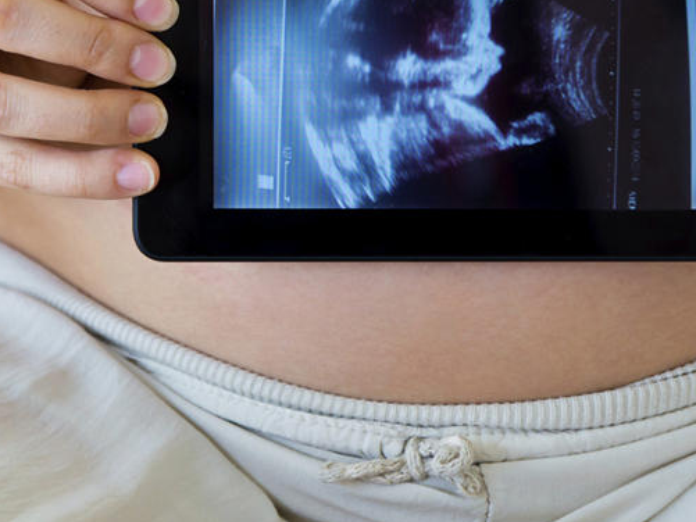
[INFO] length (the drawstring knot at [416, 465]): 4.5 centimetres
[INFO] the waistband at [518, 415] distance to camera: 45.6 centimetres
